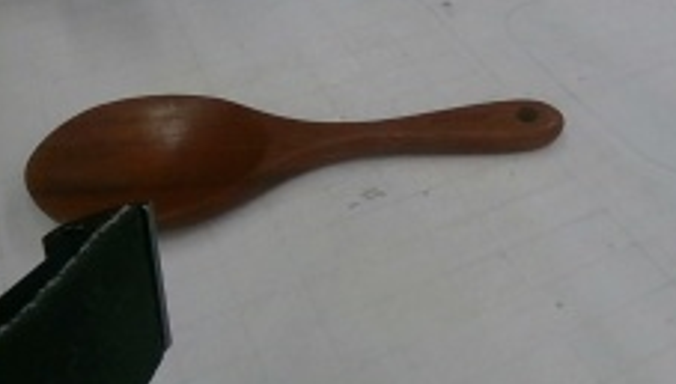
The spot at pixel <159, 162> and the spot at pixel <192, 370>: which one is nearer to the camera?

The spot at pixel <192, 370>.

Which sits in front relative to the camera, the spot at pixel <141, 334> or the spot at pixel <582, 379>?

The spot at pixel <141, 334>.

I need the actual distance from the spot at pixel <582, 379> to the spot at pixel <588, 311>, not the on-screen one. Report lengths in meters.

0.026 m.

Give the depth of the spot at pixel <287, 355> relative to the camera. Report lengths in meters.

0.209 m.

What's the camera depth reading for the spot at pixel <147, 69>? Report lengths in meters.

0.319 m.

